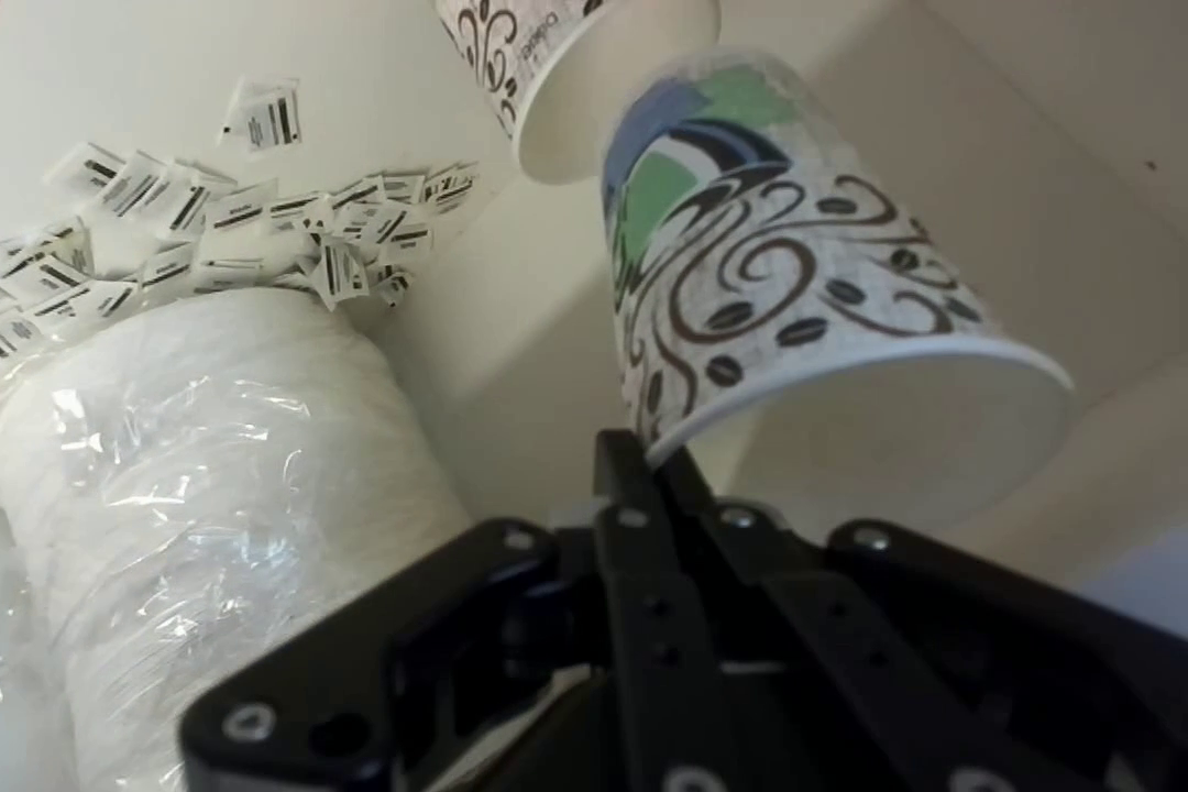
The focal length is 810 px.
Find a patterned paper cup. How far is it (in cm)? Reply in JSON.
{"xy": [823, 364], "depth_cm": 13.2}
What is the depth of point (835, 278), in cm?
14.3
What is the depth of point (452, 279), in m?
0.54
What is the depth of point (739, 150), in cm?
17.6
